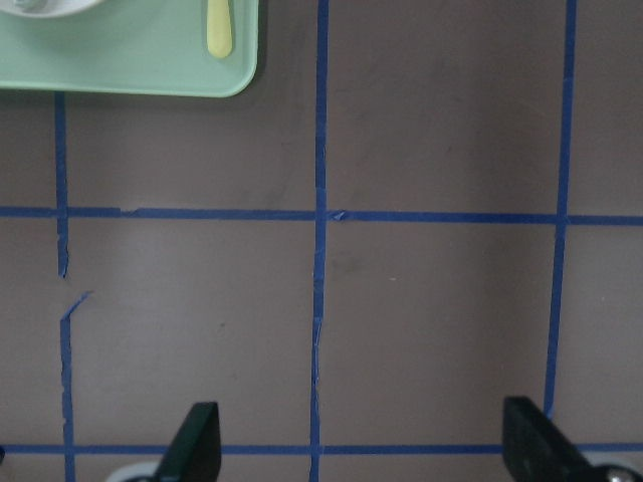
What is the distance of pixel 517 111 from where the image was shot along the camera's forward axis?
45.4cm

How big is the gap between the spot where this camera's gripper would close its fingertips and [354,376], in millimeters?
325

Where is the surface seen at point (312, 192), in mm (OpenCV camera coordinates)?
(-10, -49, 454)

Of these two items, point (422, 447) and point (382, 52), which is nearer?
point (382, 52)

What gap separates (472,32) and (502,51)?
3.5 cm

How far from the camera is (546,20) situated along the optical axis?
1.463 ft

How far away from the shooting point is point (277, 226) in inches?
17.94

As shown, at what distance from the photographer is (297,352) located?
18.50 inches

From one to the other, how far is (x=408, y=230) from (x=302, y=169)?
0.120 metres

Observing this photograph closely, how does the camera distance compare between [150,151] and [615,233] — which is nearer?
[150,151]

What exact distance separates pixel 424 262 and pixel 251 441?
25.4 centimetres

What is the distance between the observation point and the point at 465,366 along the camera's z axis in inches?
18.87

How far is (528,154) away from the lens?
18.08 inches

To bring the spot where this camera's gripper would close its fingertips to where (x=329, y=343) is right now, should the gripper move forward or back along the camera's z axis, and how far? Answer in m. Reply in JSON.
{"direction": "forward", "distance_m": 0.310}

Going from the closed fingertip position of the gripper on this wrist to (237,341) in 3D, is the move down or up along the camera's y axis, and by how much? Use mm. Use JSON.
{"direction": "down", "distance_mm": 41}

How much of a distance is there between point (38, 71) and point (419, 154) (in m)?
0.366

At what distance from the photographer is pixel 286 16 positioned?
1.430ft

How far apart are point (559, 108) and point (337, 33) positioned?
0.749 ft

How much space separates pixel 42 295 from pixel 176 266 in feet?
0.434

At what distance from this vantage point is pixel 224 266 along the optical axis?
0.457m

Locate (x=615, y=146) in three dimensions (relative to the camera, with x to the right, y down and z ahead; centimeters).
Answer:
(29.1, -9.6, 46.2)

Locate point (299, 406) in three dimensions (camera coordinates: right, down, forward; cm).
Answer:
(-2.3, 16.7, 47.6)

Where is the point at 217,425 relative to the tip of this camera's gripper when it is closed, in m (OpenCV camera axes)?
(-0.045, -0.001, -0.017)

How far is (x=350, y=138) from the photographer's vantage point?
17.72 inches
